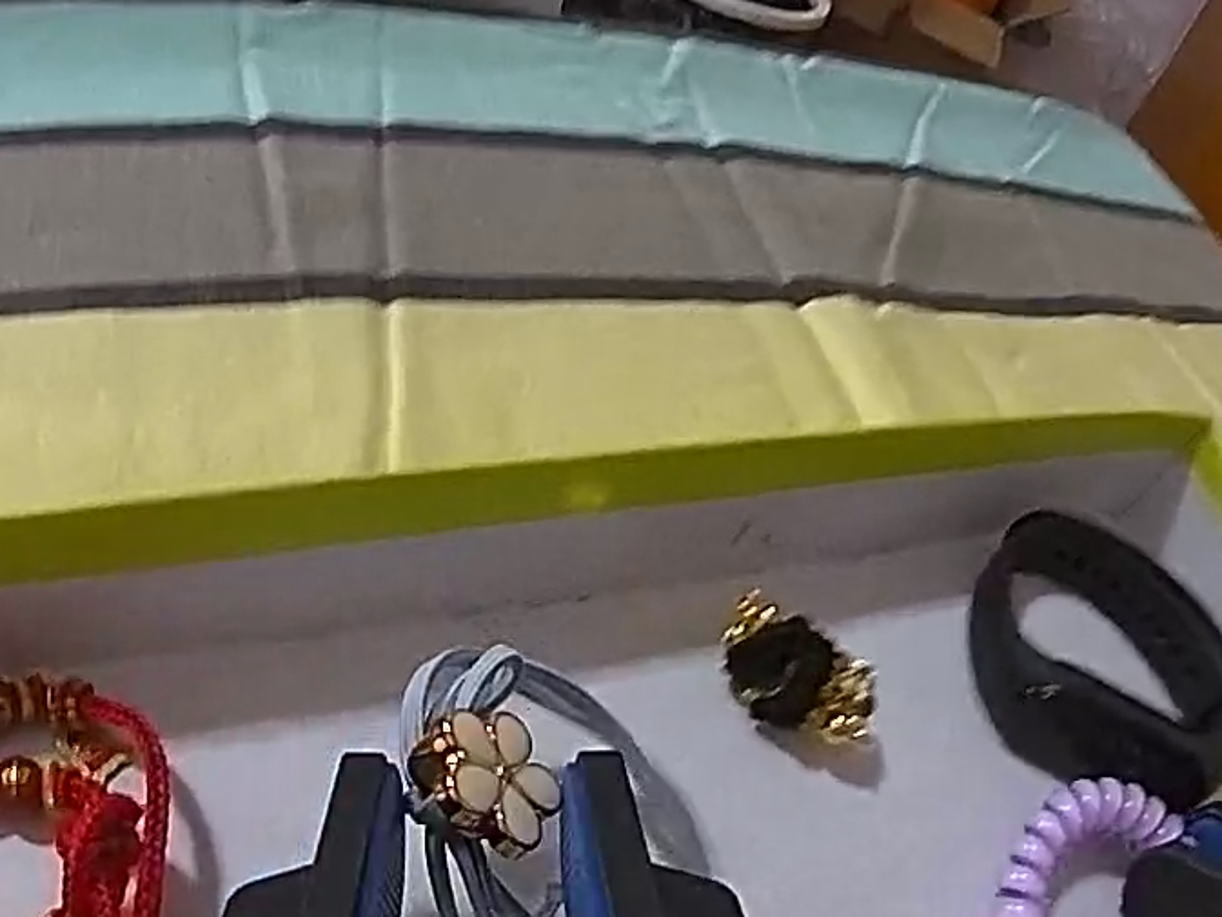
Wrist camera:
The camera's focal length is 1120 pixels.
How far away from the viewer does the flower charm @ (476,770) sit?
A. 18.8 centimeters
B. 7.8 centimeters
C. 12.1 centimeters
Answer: C.
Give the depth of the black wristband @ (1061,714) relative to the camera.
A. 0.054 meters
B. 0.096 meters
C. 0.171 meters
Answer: C.
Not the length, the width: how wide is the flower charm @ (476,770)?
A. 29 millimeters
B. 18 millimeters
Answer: B.
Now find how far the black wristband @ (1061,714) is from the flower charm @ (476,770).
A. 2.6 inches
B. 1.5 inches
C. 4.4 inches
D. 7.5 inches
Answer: C.
